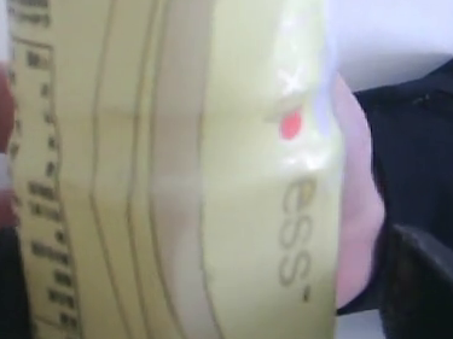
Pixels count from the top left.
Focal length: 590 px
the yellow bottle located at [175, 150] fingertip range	5.6 centimetres
